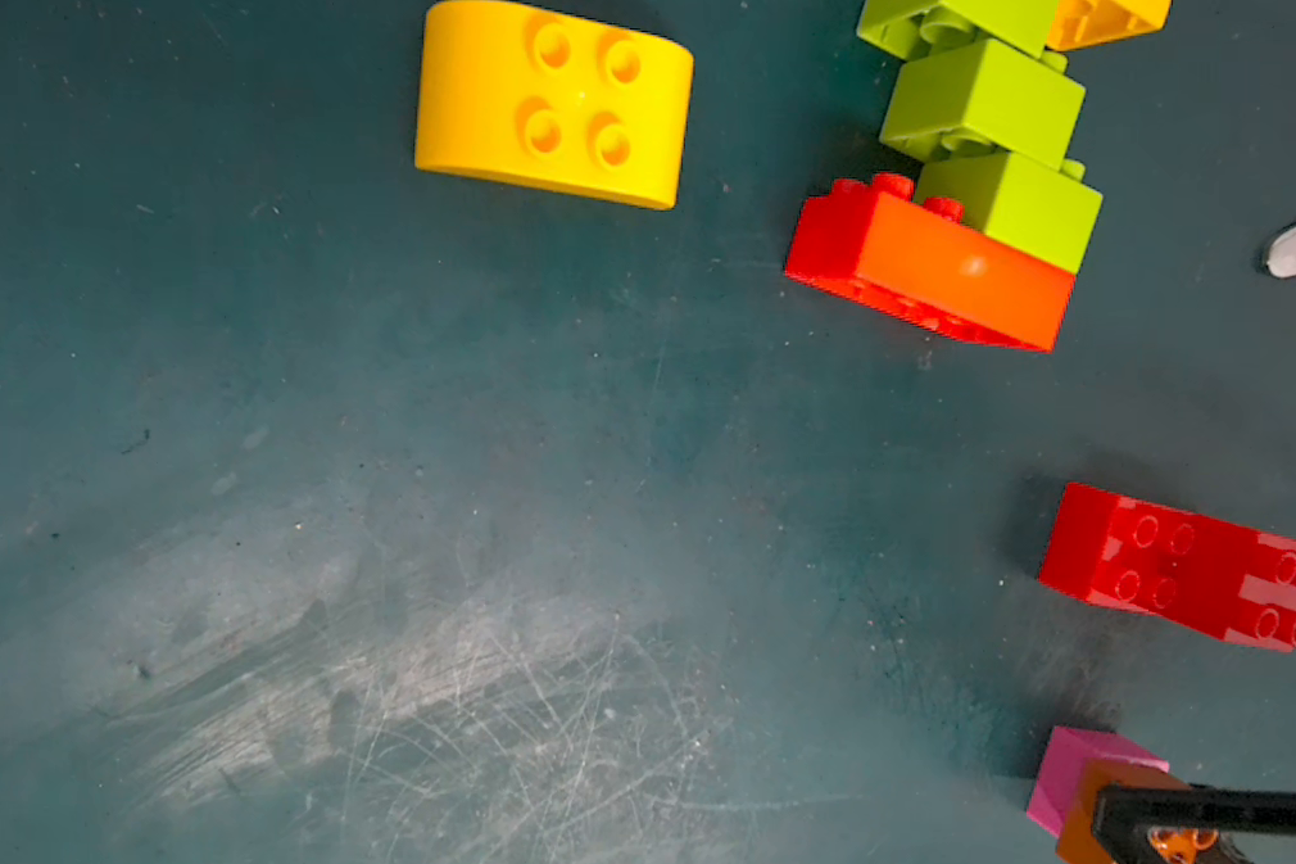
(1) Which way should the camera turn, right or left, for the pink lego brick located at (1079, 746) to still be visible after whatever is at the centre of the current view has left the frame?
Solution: right
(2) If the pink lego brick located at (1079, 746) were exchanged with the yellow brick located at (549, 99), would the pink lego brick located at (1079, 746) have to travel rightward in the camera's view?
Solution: no
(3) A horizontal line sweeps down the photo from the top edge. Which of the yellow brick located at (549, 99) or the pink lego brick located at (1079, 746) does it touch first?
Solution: the yellow brick
